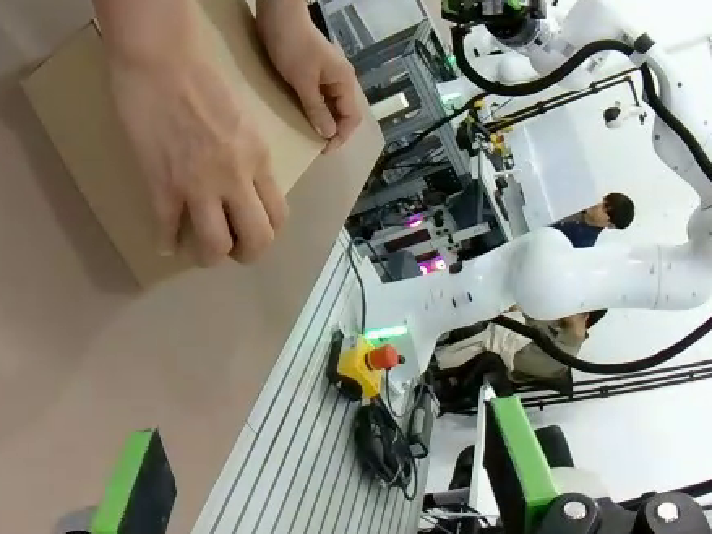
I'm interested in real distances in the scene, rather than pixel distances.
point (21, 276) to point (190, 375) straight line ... 0.165 m.
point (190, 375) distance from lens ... 0.447 m.
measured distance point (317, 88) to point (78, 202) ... 0.261 m.
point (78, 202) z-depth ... 0.385 m.
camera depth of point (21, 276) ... 0.325 m.
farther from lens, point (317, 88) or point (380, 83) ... Point (380, 83).
